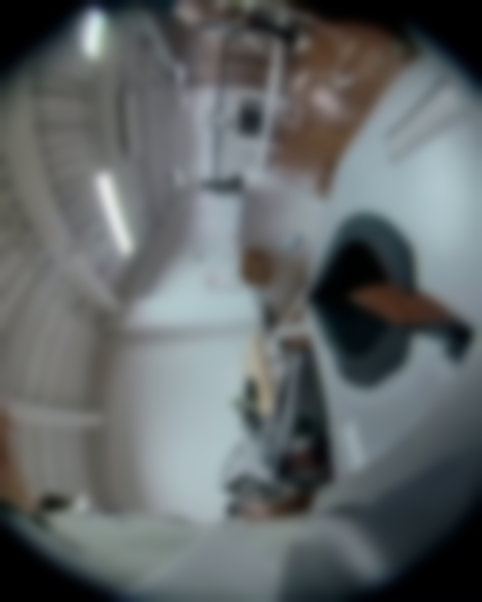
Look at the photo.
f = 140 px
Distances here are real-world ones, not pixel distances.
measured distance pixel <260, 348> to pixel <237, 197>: 21.3 feet
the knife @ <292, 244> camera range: 1.6 feet
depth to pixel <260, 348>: 3.6 feet
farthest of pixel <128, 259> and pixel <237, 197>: Pixel <237, 197>
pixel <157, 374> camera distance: 5.5 feet
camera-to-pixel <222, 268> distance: 9.8 feet
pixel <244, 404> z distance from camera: 4.8 feet
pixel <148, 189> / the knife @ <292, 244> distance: 16.1 feet
